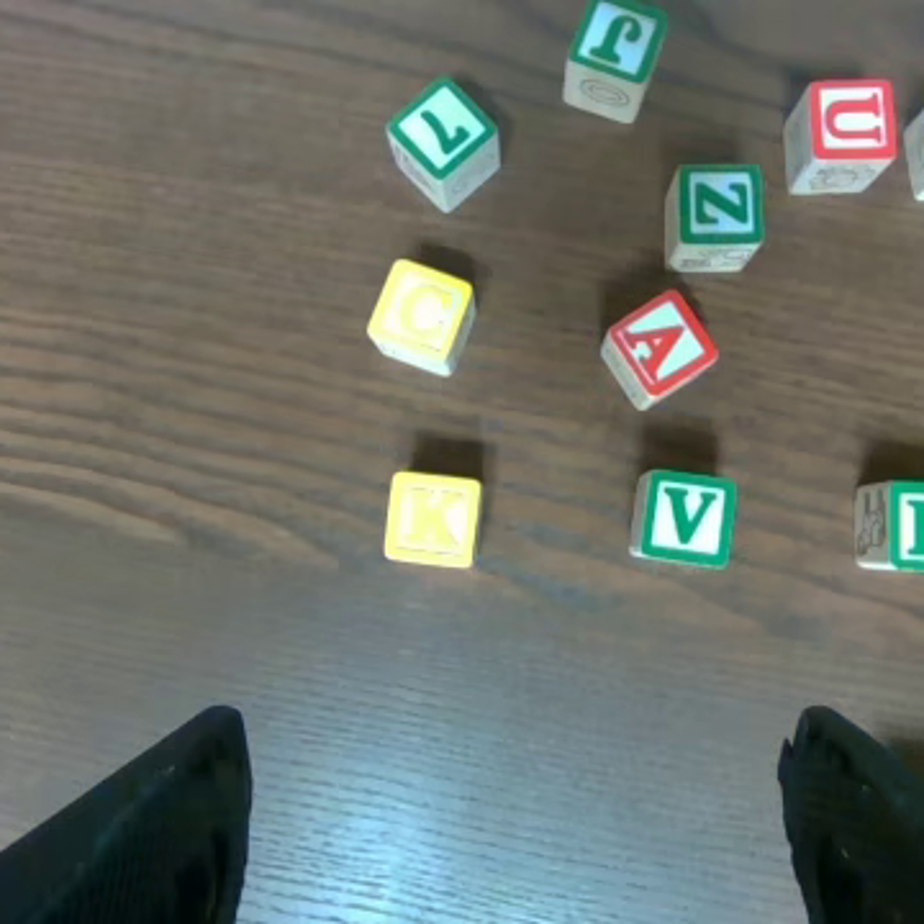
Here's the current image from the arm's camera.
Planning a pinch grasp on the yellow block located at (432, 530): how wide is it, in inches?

1.2 in.

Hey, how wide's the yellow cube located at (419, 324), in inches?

1.3 in.

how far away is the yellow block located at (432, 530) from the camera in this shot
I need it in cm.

28.4 cm.

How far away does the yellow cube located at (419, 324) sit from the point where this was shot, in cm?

29.2 cm.

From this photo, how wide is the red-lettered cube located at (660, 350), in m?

0.033 m.

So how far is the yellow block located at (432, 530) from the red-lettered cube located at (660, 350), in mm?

100 mm.

